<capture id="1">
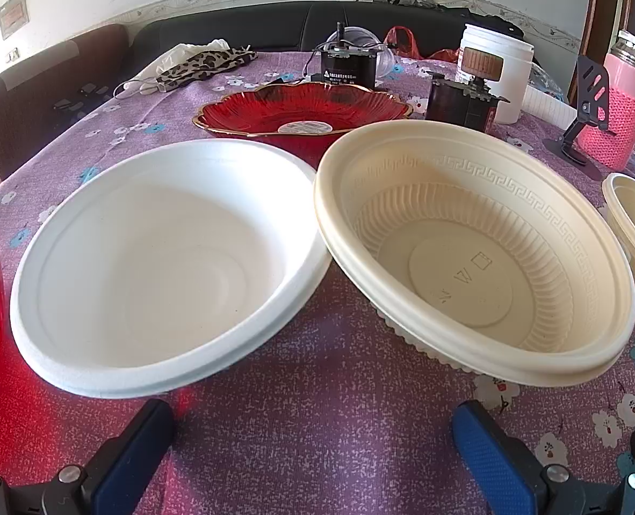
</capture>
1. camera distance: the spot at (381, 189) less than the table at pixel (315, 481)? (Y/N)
N
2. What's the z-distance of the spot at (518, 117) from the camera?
~341 mm
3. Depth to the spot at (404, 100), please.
~314 mm
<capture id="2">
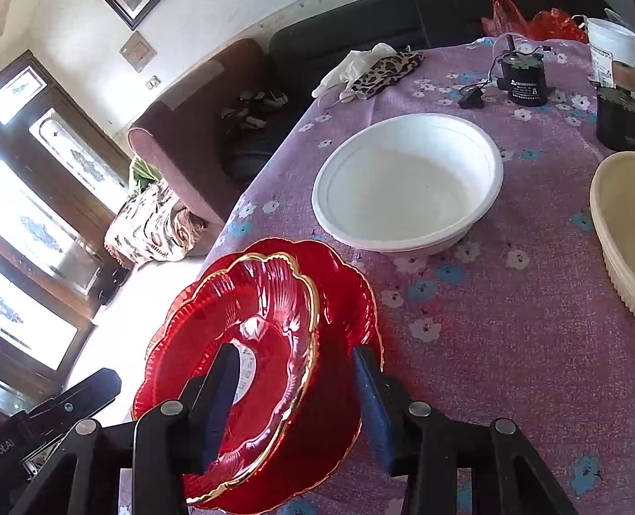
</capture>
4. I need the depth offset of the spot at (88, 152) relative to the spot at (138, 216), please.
~403 mm
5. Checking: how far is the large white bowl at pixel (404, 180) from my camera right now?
~264 mm
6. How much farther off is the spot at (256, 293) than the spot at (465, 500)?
~105 mm
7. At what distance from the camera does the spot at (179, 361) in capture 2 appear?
~208 mm
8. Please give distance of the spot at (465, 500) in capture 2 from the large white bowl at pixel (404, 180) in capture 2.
~255 mm
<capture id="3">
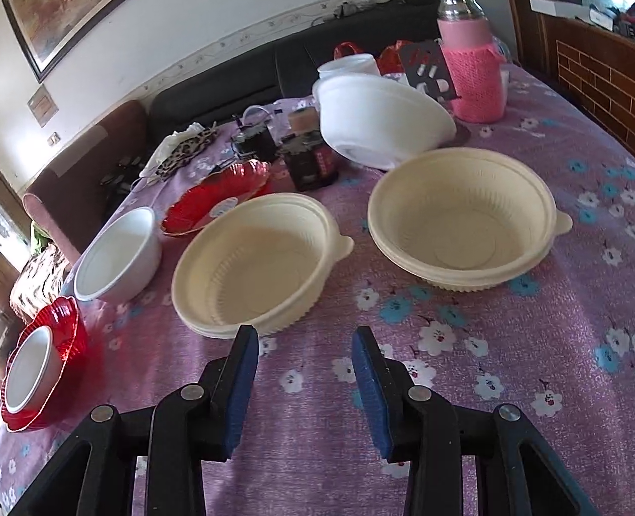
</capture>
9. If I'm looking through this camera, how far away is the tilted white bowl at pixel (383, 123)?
~241 mm
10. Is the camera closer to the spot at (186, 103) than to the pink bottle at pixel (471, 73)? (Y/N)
N
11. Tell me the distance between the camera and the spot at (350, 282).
~249 mm
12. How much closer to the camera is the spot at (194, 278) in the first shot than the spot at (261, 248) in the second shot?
93 mm
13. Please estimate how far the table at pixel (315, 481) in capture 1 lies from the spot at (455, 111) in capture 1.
~252 mm
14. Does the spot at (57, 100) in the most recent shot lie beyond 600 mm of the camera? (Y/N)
Y
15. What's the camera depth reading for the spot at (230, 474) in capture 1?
~87 mm
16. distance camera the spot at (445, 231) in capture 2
~163 mm
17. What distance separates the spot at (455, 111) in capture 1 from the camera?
~221 mm
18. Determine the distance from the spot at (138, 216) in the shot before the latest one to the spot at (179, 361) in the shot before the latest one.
~2078 mm
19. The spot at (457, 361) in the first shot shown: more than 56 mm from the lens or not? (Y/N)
Y
